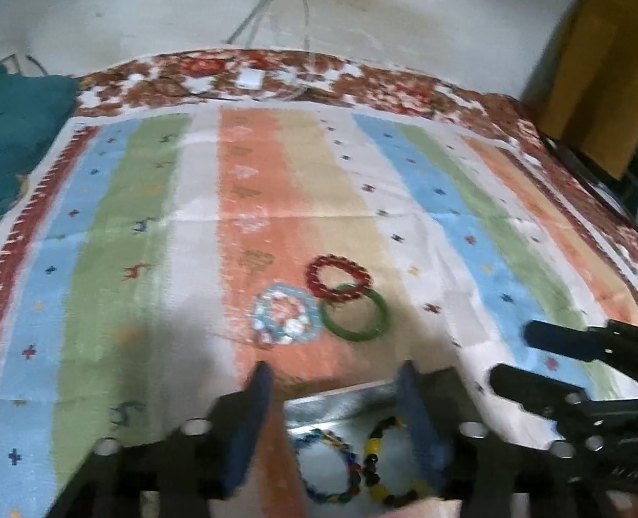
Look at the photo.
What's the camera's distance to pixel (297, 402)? Approx. 18.9 cm
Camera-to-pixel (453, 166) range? Approx. 65.9 cm
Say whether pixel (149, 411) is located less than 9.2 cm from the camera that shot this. No
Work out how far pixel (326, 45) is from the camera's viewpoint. Approx. 90.7 cm
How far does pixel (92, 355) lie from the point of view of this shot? Approx. 23.6 cm
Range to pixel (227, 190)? Approx. 44.3 cm
